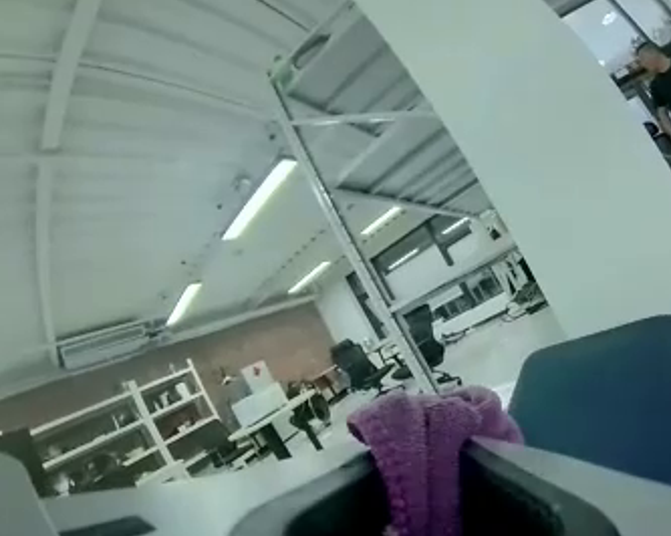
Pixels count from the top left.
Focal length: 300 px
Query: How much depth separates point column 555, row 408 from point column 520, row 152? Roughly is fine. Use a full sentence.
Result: Point column 520, row 152 is more remote from the camera than point column 555, row 408 by 5 centimeters.
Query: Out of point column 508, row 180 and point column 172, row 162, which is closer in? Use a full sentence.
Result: Looking at point column 508, row 180 and point column 172, row 162, what sits nearer the lens is point column 508, row 180.
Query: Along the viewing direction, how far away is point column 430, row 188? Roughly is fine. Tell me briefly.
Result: Point column 430, row 188 sits 138 centimeters from the camera.
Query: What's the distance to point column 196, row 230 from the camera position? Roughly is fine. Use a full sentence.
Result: From the lens, point column 196, row 230 is about 372 centimeters away.
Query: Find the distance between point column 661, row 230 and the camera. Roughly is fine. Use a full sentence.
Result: From the look of it, point column 661, row 230 is 25 centimeters from the camera.
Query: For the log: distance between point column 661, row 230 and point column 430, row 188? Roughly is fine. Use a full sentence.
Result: The actual distance between point column 661, row 230 and point column 430, row 188 is close to 117 centimeters.
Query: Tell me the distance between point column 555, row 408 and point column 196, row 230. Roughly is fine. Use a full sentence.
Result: The segment joining point column 555, row 408 and point column 196, row 230 has a length of 397 centimeters.
